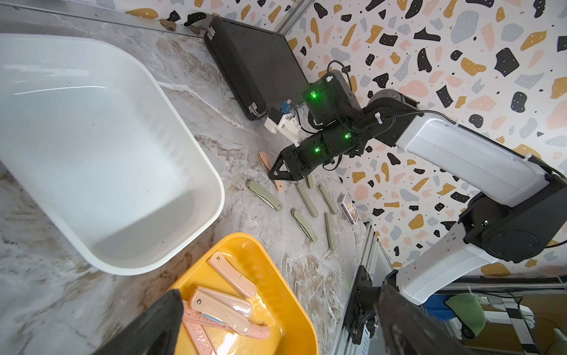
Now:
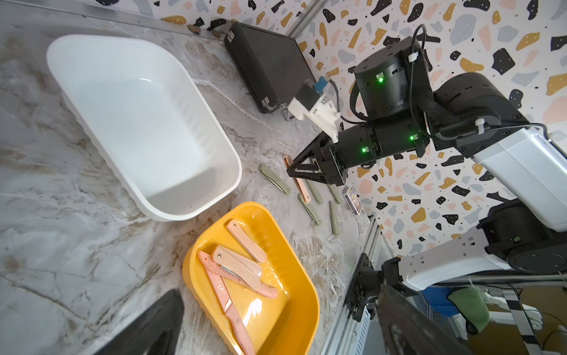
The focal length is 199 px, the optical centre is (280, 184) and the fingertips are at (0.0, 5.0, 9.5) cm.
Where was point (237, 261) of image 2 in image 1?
[221, 304]
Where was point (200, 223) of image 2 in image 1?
[175, 261]
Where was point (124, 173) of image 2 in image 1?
[59, 220]
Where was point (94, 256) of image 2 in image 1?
[25, 329]
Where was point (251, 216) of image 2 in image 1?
[239, 246]
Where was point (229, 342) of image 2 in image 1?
out of view
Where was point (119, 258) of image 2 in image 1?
[63, 325]
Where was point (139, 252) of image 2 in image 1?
[92, 312]
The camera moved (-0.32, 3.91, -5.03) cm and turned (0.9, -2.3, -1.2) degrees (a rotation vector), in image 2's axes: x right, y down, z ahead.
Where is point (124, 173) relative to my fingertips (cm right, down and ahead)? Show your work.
In image 1: (59, 220)
Lens distortion: small
Without the rotation = (59, 220) rotated by (-0.9, 2.3, 1.2) degrees = (75, 217)
Parallax in x = 75 - 124 = -49 px
Pixels from centre = 75 - 280 = -205 px
Depth = (focal length * move right - pixels from centre * move ahead) / parallax = (199 * (-0.32) - (-205) * (-5.03)) / (-49) = (-63.68 - 1031.15) / (-49) = -1094.83 / (-49) = 22.3 cm
Right of the camera = (x - centre x) * depth / focal length = (124 - 280) * 22.3 / 199 = -17.5 cm
Down from the camera = (y - centre y) * depth / focal length = (173 - 184) * 22.3 / 199 = -1.2 cm
Offset = (right, down, depth) - fingertips = (-17.5, -1.2, 22.3) - (0.0, 5.0, 9.5) = (-17.5, -6.2, 12.8) cm
If I closed now, would that point be between the fingertips? no
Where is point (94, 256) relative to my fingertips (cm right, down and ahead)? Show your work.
In image 1: (25, 329)
Lens distortion: small
Without the rotation = (25, 329) rotated by (-0.9, 2.3, 1.2) degrees = (40, 321)
Parallax in y = 321 - 256 = 65 px
Pixels from centre = 321 - 184 = 137 px
Depth = (focal length * move down - pixels from centre * move ahead) / parallax = (199 * 3.91 - 137 * (-5.03)) / 65 = (778.09 - (-689.11)) / 65 = 1467.2 / 65 = 22.6 cm
Right of the camera ~ -21.1 cm
Down from the camera ~ 7.5 cm
Offset = (right, down, depth) - fingertips = (-21.1, 7.5, 22.6) - (0.0, 5.0, 9.5) = (-21.1, 2.5, 13.1) cm
If I closed now, would that point be between the fingertips? no
